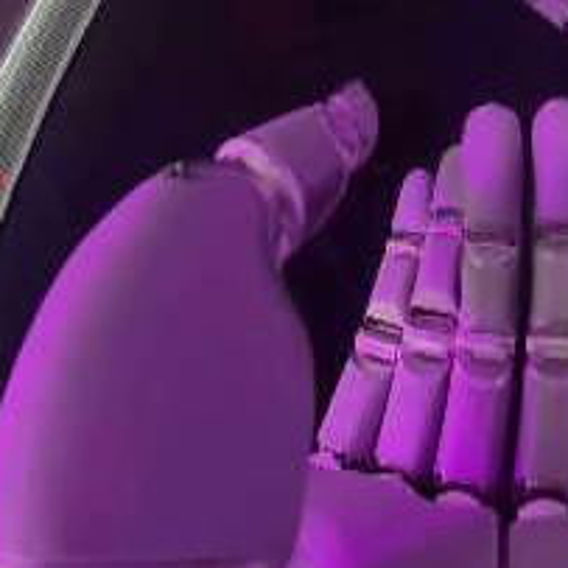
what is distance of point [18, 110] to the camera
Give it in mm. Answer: The distance from the camera to point [18, 110] is 1082 mm.
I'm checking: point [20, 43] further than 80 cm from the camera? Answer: yes
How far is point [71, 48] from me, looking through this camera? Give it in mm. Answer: The range from the camera to point [71, 48] is 1198 mm.
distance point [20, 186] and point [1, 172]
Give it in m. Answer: From point [20, 186] to point [1, 172] it is 0.08 m.
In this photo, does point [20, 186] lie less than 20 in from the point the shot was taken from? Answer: no
